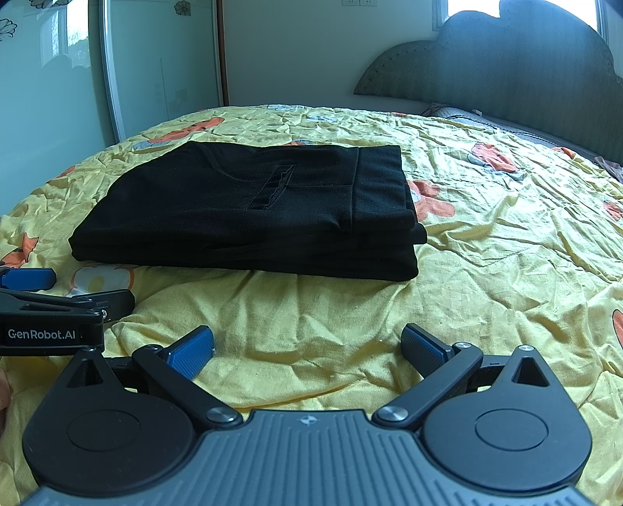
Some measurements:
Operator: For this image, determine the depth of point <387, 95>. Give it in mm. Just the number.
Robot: 1233
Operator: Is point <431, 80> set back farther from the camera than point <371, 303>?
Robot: yes
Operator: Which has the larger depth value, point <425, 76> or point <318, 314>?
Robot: point <425, 76>
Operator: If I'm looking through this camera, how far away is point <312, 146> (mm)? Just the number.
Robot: 284
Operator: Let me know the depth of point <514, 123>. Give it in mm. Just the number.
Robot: 1076
